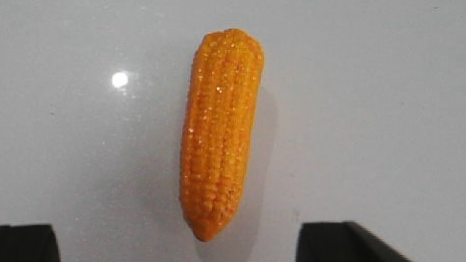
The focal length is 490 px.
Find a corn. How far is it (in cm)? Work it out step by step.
Location: (221, 132)
Edges: (200, 240), (234, 29)
Apparent size = sqrt((234 - 200)^2 + (240 - 29)^2) = 214 px
Actual size: about 13.5 cm
Depth = focal length * actual size / apparent size = 490 * 13.5 / 214 = 30.9 cm
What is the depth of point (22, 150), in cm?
34.2
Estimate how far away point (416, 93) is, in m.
0.332
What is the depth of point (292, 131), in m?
0.329
